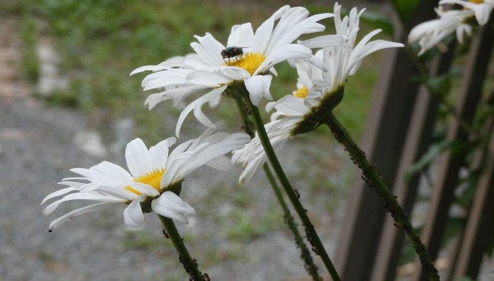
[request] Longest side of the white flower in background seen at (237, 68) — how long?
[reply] Around 3.0in
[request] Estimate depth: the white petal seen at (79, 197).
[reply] Around 11.8in
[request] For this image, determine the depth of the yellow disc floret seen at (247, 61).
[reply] Around 12.8in
